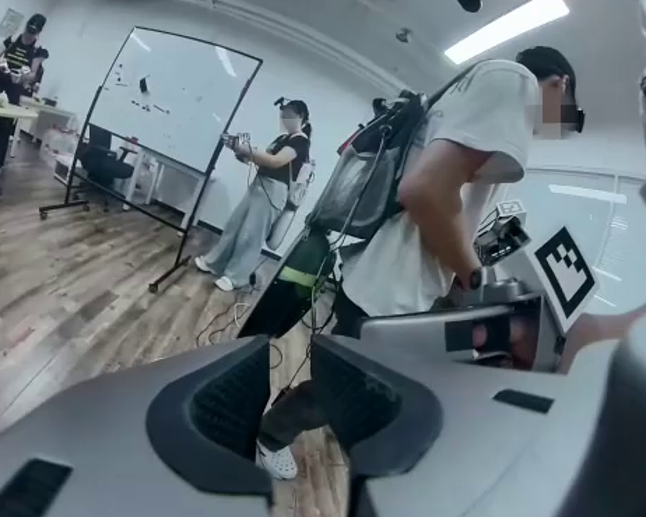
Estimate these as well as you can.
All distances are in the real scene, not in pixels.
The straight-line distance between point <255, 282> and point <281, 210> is 32.0 inches.
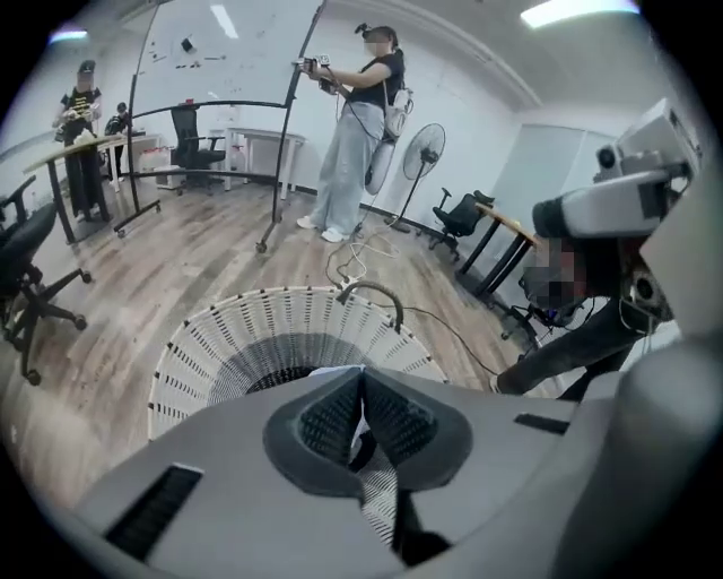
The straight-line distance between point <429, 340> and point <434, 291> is 21.7 inches.
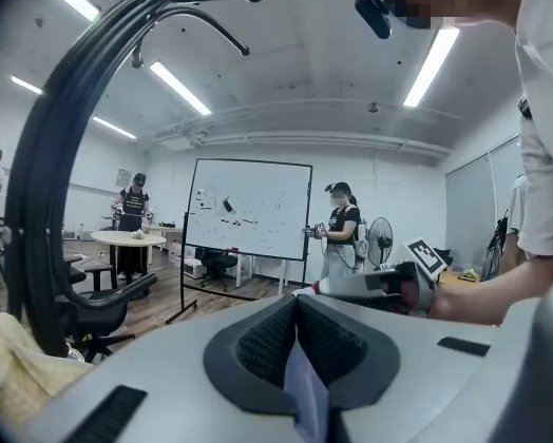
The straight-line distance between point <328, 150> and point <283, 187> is 86.8 inches.
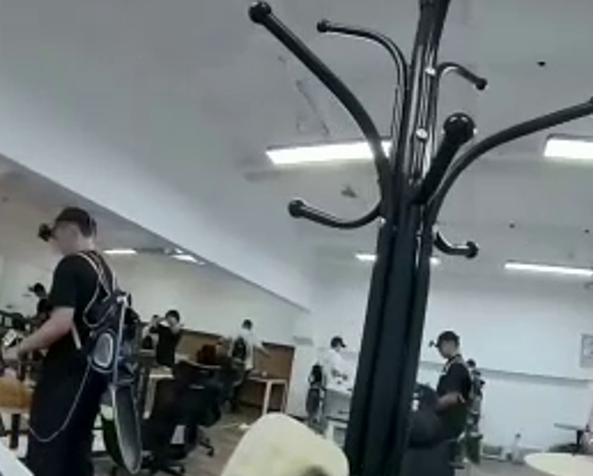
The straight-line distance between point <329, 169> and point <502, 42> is 97.3 inches.
